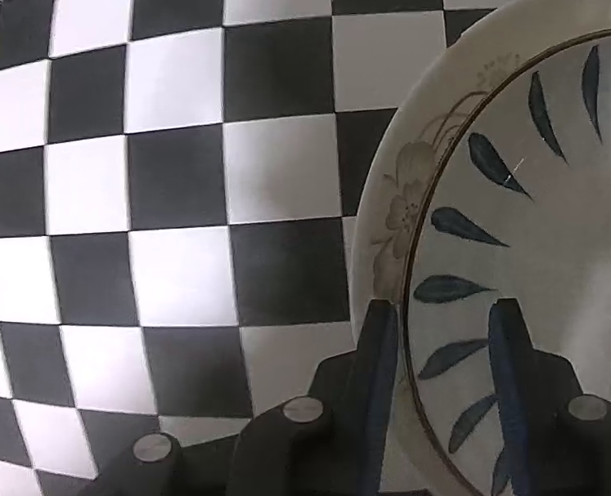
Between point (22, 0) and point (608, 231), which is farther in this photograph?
point (22, 0)

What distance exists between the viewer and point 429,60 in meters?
0.170

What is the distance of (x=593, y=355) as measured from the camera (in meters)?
0.141

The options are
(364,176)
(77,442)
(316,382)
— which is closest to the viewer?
(316,382)

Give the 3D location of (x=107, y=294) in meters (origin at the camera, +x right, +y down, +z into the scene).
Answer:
(-0.082, 0.021, 0.195)

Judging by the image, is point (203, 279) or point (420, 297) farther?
point (203, 279)

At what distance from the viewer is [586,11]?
0.113 meters

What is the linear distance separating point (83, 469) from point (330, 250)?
16.0cm

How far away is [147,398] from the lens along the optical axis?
19.6 centimetres

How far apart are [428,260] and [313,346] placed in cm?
7.3

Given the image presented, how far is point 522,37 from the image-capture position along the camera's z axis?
0.117 meters

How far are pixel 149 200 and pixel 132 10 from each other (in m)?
0.079

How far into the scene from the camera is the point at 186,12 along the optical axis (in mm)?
181

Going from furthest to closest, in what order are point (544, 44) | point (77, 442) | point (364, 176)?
point (77, 442) → point (364, 176) → point (544, 44)

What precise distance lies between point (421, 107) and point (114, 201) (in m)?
0.129

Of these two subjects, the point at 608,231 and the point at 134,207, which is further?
the point at 134,207

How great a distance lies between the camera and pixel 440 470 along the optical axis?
0.448 ft

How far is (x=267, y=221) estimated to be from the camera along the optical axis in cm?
18.3

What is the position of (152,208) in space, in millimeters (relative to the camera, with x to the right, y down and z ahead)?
(-60, -13, 189)

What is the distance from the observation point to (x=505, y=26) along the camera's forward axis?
11.7 centimetres

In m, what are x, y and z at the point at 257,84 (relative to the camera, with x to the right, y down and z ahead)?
(-0.020, -0.060, 0.180)

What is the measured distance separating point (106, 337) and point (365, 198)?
0.433 ft

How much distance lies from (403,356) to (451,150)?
5.7 centimetres
